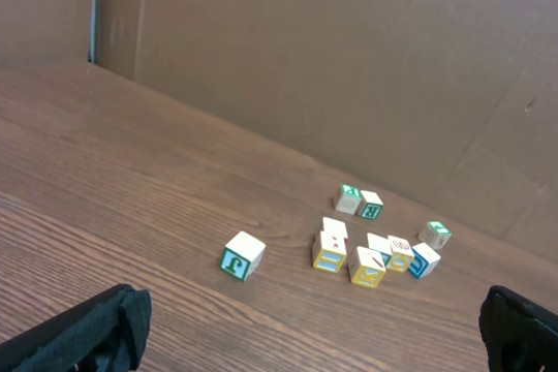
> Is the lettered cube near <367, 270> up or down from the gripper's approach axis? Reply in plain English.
The gripper should go down.
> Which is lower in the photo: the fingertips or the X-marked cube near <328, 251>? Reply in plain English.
In the photo, the fingertips appear lower than the X-marked cube near <328, 251>.
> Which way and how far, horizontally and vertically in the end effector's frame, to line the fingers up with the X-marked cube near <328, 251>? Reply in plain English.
The gripper should go 27 mm right and 149 mm down.
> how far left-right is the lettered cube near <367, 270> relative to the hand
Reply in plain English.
Best guess: 70 mm right.
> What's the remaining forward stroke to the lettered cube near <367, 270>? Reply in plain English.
Looks like 218 mm.
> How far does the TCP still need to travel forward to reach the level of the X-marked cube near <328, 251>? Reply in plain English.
The X-marked cube near <328, 251> is 224 mm ahead.
